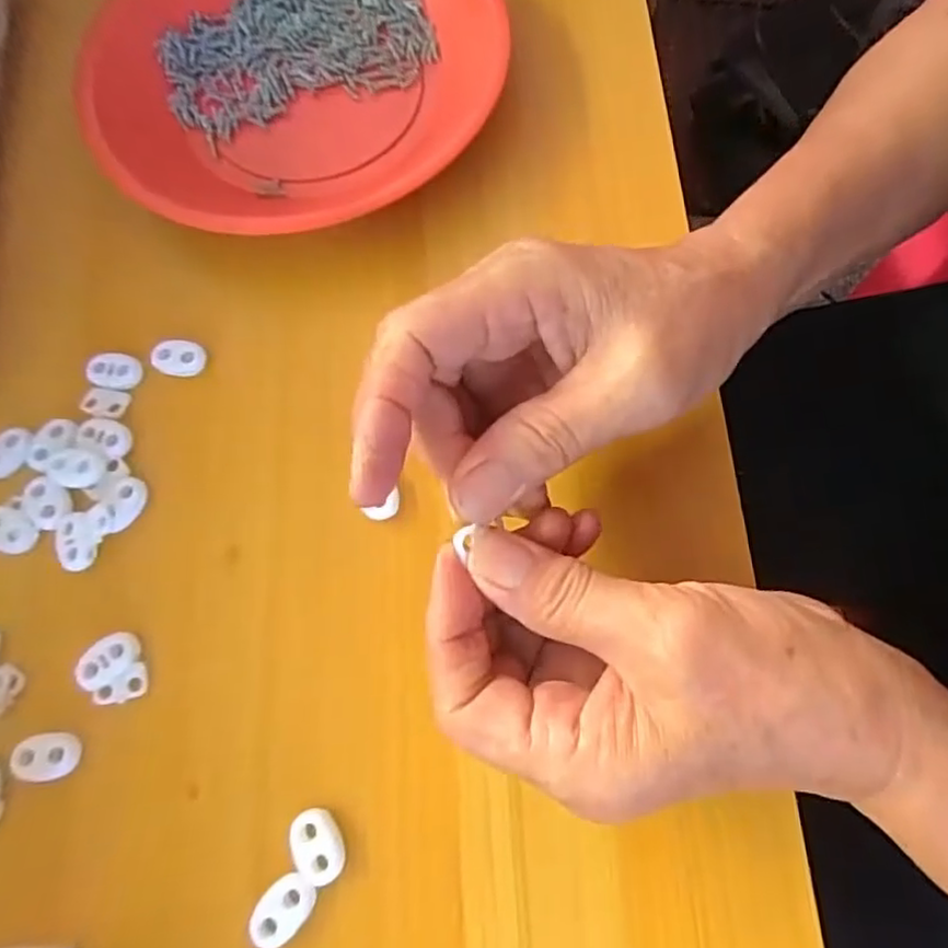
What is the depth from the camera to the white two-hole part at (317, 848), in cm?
23.5
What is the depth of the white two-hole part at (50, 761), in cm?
24.5
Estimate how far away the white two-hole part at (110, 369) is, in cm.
29.5
